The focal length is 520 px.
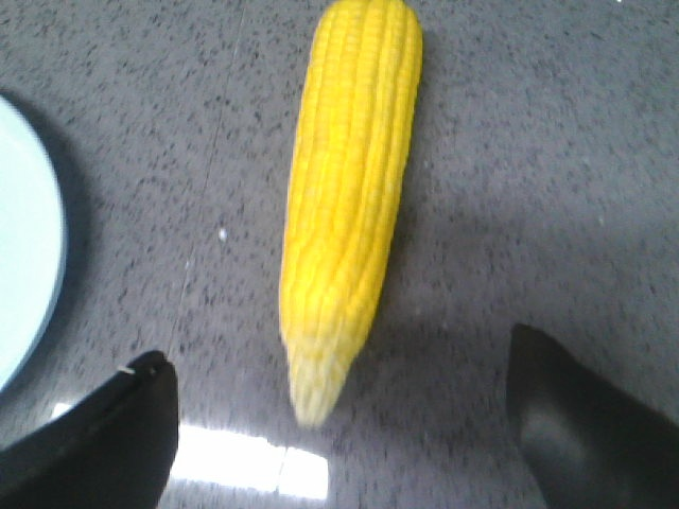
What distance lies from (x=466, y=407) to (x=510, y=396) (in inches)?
4.67

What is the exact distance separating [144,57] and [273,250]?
125mm

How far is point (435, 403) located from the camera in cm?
23.3

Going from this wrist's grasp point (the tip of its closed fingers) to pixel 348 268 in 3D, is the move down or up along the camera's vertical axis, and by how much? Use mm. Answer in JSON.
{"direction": "up", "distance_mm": 21}

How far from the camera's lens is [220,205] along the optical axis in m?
0.257

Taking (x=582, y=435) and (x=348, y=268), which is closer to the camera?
(x=582, y=435)

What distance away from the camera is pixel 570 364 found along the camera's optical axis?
0.100m

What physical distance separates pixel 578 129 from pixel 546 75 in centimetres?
3.3

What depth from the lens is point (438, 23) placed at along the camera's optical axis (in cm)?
27.7

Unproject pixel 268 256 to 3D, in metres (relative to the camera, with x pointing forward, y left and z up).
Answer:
(0.250, 0.032, -0.007)

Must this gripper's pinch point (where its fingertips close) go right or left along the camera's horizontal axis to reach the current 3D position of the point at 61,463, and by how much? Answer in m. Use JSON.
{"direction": "left", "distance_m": 0.041}

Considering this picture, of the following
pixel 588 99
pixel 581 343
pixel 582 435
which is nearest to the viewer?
pixel 582 435

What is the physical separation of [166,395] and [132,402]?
16 mm

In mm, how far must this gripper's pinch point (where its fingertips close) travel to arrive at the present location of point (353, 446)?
128

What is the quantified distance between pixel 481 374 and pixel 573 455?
0.148m

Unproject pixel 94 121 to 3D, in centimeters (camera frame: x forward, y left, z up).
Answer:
(26.8, 12.3, 6.2)

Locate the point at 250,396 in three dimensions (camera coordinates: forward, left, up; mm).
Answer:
(236, 38, -69)

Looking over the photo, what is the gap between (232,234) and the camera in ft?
0.830

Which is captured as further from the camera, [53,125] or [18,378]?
[53,125]

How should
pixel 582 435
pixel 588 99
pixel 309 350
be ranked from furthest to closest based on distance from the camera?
pixel 588 99 > pixel 309 350 > pixel 582 435

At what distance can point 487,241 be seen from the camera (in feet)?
0.818

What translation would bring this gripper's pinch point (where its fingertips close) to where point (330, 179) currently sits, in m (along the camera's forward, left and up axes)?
(0.095, 0.005, 0.057)

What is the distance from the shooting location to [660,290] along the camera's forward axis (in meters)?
0.242

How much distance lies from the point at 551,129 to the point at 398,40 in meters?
0.093

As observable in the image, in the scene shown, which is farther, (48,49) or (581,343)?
(48,49)

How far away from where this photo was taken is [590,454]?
86 mm

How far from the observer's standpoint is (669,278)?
243mm
